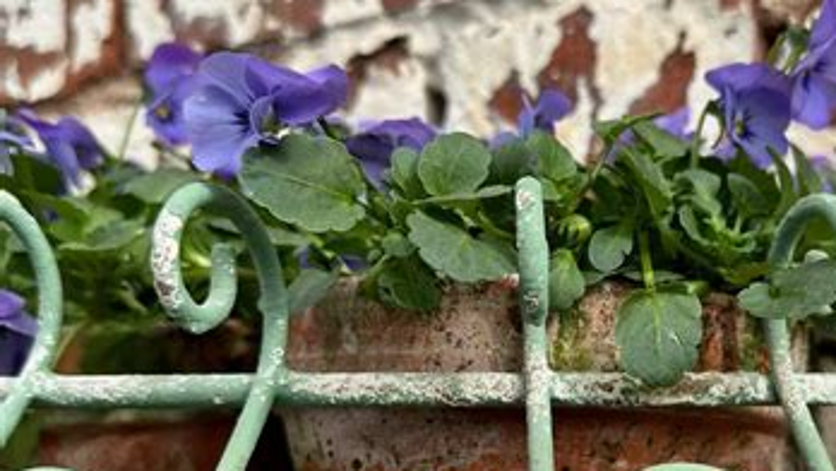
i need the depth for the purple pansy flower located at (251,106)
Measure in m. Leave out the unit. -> 0.485
